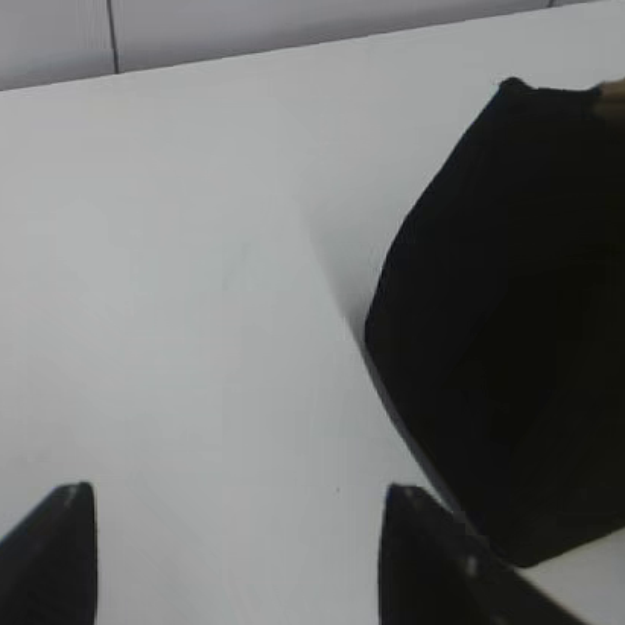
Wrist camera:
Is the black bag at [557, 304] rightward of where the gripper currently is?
Yes.
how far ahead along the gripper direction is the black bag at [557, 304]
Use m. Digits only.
0.140
